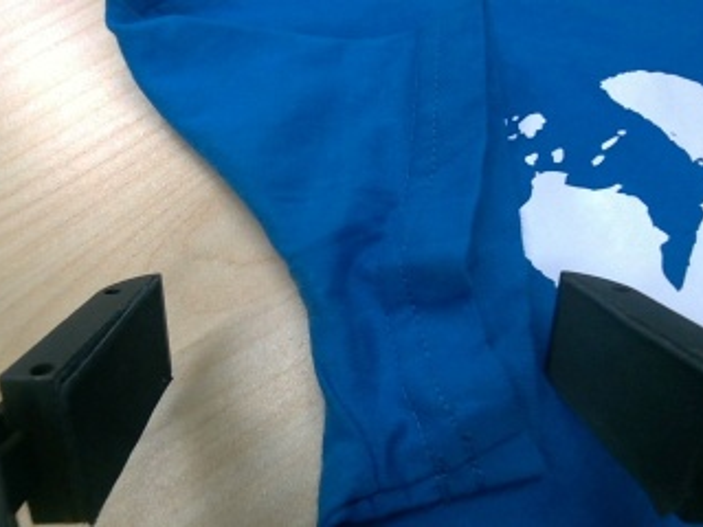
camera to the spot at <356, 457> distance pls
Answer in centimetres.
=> 8.1 centimetres.
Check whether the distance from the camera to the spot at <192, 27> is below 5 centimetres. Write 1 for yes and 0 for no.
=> 0
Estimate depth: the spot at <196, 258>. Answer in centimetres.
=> 11.9 centimetres.
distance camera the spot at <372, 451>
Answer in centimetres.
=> 8.1 centimetres.
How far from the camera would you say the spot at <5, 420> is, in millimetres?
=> 58 millimetres.
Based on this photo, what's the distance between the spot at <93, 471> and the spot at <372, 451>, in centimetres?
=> 4.3 centimetres.
